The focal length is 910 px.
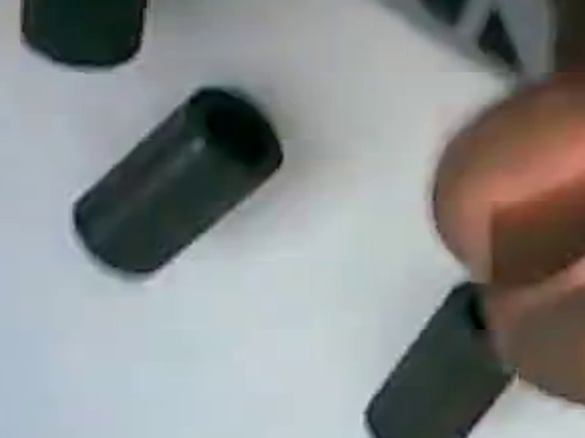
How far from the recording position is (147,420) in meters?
0.297

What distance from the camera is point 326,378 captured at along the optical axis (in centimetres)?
29.0

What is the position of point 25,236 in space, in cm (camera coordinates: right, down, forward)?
(-8.4, 0.6, 30.1)

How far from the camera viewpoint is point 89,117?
285 mm

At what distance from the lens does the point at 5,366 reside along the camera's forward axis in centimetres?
30.7

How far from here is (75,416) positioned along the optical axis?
11.74 inches

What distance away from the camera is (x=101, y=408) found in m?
0.300

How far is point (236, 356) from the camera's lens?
0.295 m

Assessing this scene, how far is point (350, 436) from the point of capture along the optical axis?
0.949 ft

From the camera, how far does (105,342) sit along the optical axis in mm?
302
